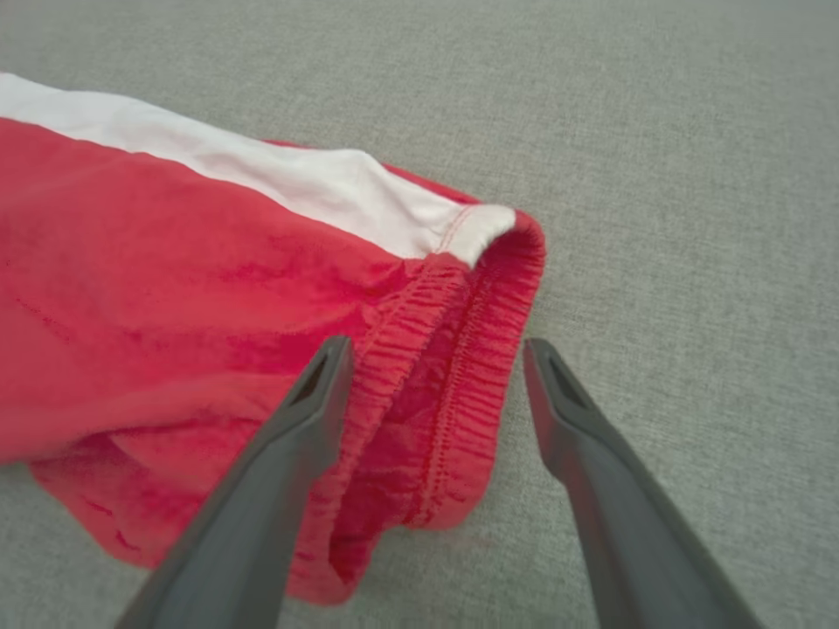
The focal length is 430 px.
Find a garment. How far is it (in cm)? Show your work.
Position in the image: (124, 256)
Opposite edges: (124, 559), (224, 131)
Span in the image = sqrt((224 - 124)**2 + (559 - 131)**2) = 440 px
Real span ~ 15.3 cm
Depth = focal length * real span / span in the image = 430 * 15.3 / 440 = 15.0 cm
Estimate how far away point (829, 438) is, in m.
0.126
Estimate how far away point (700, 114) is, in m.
0.193
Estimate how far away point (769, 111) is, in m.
0.193
